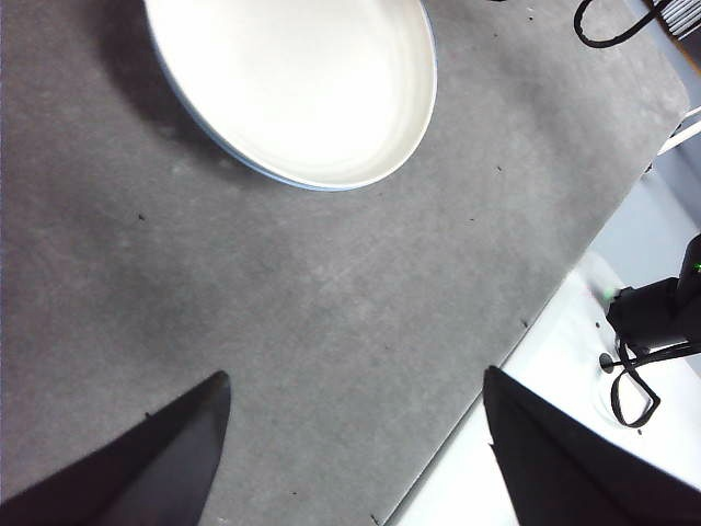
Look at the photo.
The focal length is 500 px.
Seen from the wrist camera, the white plate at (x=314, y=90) sits off the gripper axis vertically, at 6 cm up.
Taken left-right from the claw, the white plate is located 3 cm left.
The approach-axis offset between the TCP and the white plate is 30 cm.
